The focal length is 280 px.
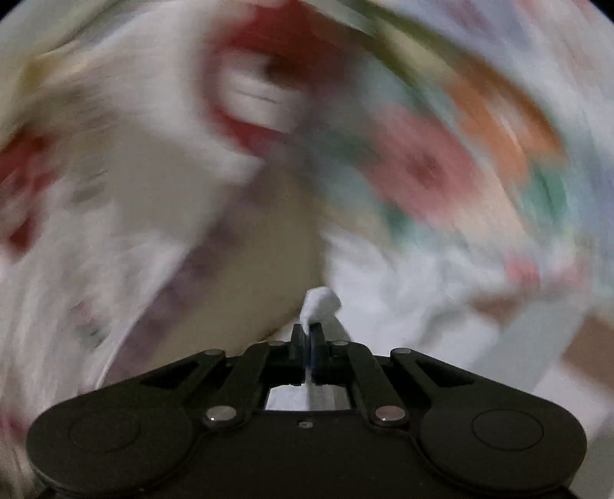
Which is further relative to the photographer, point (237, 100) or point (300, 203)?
point (300, 203)

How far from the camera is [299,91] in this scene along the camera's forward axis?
0.973ft

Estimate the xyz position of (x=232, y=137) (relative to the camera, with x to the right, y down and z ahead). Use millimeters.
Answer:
(-84, -150, 301)

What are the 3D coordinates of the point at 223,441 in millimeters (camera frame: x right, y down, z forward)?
(-16, 34, 46)

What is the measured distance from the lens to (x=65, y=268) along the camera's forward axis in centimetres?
31.4

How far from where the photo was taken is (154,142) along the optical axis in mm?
301

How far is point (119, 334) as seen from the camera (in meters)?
0.356

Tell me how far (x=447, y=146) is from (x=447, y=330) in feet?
0.830

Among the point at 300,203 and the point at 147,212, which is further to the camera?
the point at 300,203

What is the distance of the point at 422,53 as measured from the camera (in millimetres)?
275

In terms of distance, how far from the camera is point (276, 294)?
420 millimetres

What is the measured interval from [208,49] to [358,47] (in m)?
0.200

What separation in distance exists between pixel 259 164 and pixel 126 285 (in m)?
0.246

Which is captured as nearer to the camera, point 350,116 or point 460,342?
point 460,342

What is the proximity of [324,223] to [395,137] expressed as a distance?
154mm

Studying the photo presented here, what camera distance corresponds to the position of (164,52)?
0.264 metres

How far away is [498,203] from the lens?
292 millimetres
